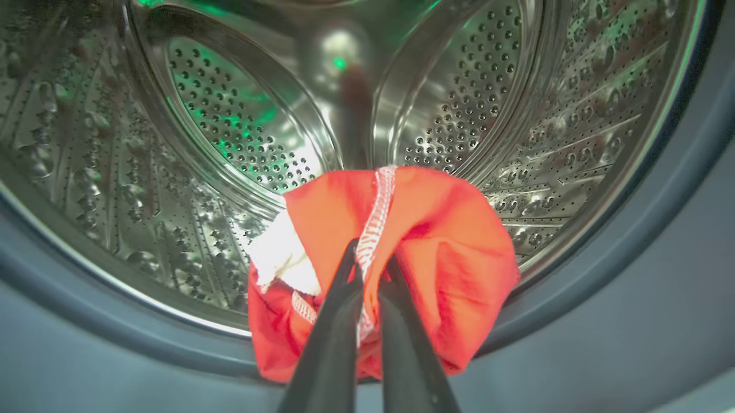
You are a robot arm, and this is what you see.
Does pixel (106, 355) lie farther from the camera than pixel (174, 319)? No
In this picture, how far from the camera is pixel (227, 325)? 19 centimeters
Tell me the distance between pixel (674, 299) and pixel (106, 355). 26 centimeters
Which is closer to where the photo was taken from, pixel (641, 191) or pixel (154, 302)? Pixel (641, 191)
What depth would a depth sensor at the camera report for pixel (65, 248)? 14 centimeters
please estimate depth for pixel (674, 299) 10 centimeters
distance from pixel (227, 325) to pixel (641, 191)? 25 centimeters
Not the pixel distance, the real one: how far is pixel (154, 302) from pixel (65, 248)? 6 centimeters
